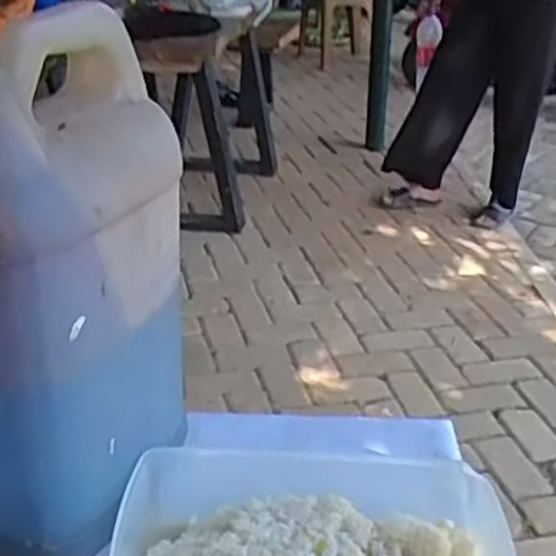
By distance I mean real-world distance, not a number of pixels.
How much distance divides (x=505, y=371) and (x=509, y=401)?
0.403 feet

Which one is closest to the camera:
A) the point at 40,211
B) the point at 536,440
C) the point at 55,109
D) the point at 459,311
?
the point at 40,211

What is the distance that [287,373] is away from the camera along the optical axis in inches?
87.89

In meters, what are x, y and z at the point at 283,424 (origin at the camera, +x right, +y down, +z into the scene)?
(0.004, 0.115, 0.651)

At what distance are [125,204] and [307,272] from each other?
7.604ft

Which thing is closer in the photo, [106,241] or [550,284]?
[106,241]

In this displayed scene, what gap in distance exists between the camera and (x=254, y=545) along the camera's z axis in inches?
19.85

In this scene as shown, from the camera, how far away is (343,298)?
8.434ft

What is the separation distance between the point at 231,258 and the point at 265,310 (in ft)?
1.27

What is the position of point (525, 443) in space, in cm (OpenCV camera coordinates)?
(56.2, 37.8, 191.6)

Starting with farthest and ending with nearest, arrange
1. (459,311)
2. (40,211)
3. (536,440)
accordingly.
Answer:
(459,311) → (536,440) → (40,211)

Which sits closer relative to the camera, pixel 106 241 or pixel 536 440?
pixel 106 241

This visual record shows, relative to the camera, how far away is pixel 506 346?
226.2cm

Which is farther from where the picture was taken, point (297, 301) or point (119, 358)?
point (297, 301)

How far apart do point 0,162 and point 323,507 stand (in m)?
0.29

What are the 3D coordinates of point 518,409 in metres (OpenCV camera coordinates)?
(0.575, 0.316, 2.027)

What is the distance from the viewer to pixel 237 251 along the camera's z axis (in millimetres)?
2908

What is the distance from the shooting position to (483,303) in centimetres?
253.9

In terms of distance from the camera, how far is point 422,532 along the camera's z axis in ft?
1.68

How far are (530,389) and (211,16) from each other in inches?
63.38

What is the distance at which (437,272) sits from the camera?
8.967ft

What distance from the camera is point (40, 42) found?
0.45 m

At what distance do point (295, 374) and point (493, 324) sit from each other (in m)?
0.60
